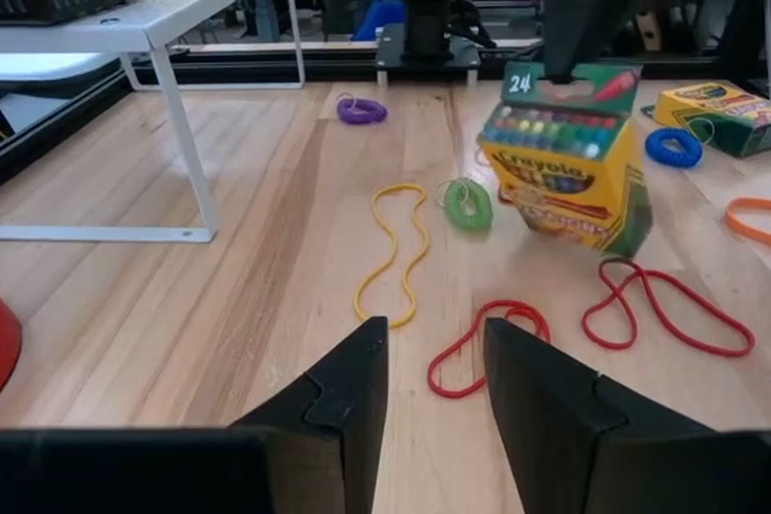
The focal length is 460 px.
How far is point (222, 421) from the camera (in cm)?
21.2
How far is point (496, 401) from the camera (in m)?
0.10
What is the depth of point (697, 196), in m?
0.35
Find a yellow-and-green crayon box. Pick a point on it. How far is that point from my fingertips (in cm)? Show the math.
Where the fingertips would meet: at (439, 342), depth ≈ 11.0 cm
Yellow-and-green crayon box: at (556, 137), depth ≈ 22.1 cm
Forward = object depth - fingertip depth = 22.1 - 11.0 = 11.1 cm
Right of the fingertips ≈ 6.7 cm
Down from the fingertips ≈ -7.8 cm
Distance = sqrt(forward^2 + right^2 + down^2) = sqrt(11.1^2 + 6.7^2 + (-7.8)^2) = 15.1 cm
